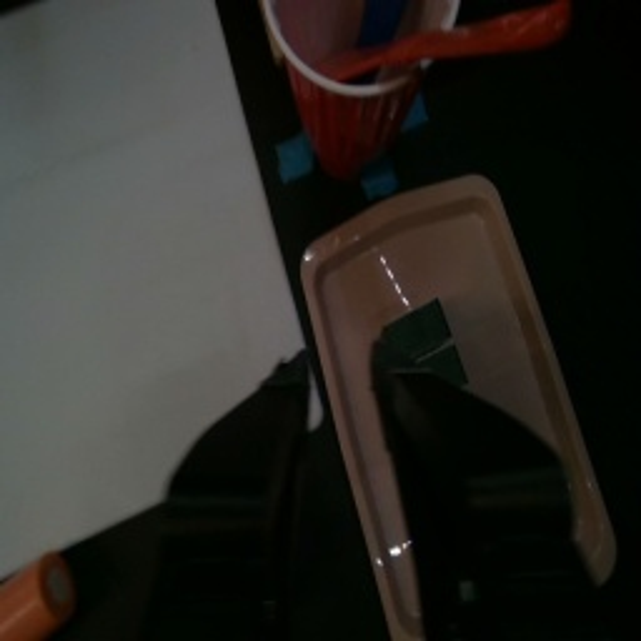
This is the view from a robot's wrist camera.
what's the real distance the surface at x=411, y=158 to the surface at x=542, y=254
I need it in metres. Number only.
0.109
Depth reading at the surface at x=131, y=572 in metres? Number only.
0.251
If you stretched a string from the surface at x=234, y=106 straight to the surface at x=569, y=351, how long would it be in metres? Number only.
0.285
At what distance from the camera does the surface at x=411, y=158 appear in metres? Number only.
0.298
From where this photo was taken, how far away is the surface at x=234, y=106 in metres? Number only.
0.307
